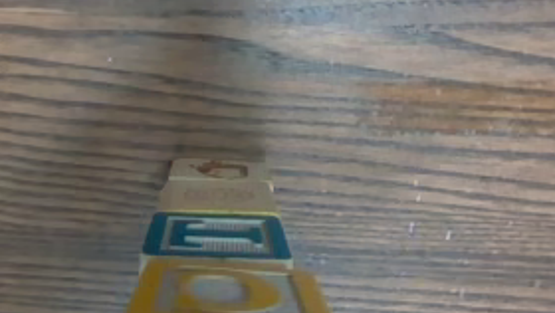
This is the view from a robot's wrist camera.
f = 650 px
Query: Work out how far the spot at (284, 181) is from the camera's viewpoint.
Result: About 215 mm from the camera.
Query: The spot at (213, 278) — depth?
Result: Maybe 100 mm.
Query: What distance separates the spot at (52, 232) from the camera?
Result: About 211 mm.
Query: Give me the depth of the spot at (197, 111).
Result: 208 mm from the camera.
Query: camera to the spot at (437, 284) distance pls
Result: Roughly 227 mm from the viewpoint.
